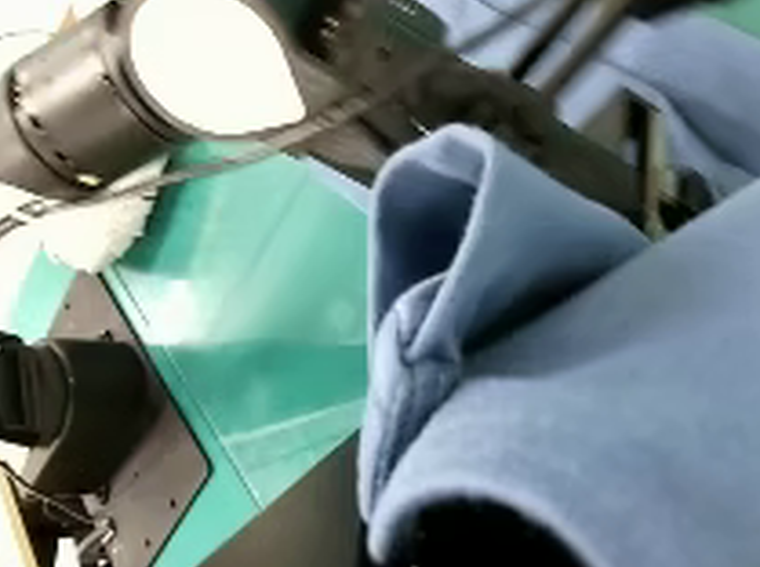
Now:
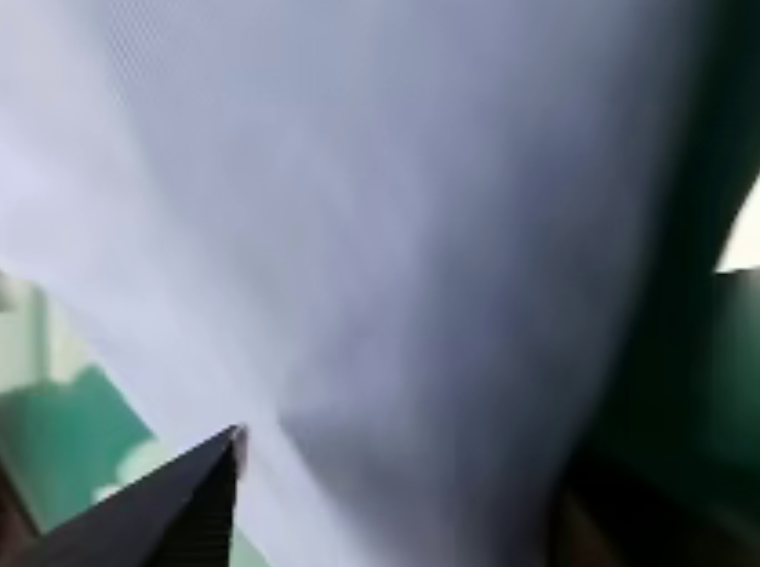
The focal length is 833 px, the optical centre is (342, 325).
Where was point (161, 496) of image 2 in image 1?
on the gripper
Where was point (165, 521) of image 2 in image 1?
on the gripper
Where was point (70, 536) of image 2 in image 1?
on the gripper
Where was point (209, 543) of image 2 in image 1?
on the gripper
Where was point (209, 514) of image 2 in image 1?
on the gripper
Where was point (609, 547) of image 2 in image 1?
on the gripper
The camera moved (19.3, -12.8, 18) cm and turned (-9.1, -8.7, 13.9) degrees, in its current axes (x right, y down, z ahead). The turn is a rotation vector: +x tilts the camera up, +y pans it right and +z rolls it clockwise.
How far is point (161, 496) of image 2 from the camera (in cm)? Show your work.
In image 1: it moves with the camera, so can't triangulate
Depth ≈ 13.2 cm
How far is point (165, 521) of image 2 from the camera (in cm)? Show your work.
In image 1: it moves with the camera, so can't triangulate
Depth ≈ 12.5 cm
